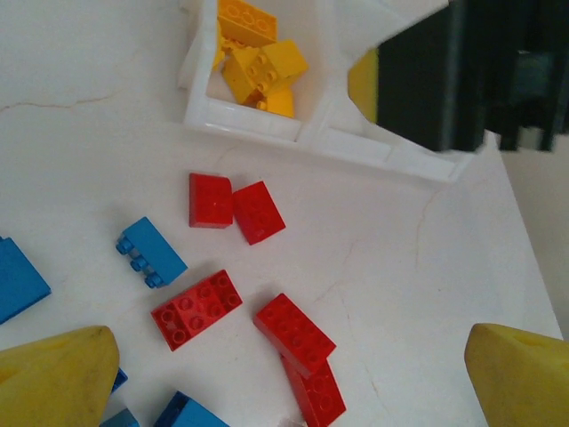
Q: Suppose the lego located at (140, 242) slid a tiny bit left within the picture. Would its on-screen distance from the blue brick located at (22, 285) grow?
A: No.
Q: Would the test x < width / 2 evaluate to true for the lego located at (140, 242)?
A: Yes.
